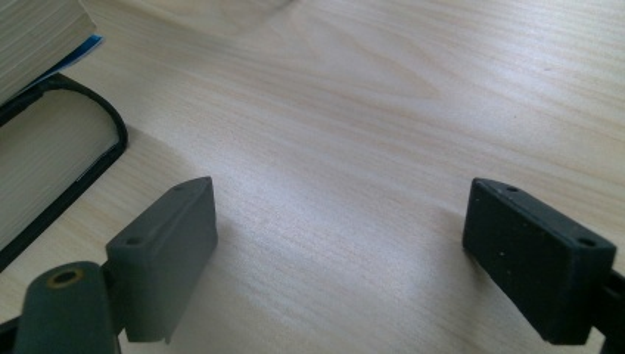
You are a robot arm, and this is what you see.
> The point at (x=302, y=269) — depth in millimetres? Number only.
99
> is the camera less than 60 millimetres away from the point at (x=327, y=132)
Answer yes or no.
No
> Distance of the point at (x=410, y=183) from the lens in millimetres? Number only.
113
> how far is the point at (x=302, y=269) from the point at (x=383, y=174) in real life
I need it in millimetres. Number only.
44
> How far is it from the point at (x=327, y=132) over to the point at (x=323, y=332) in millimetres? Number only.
70
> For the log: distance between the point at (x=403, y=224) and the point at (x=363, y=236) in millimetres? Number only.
14
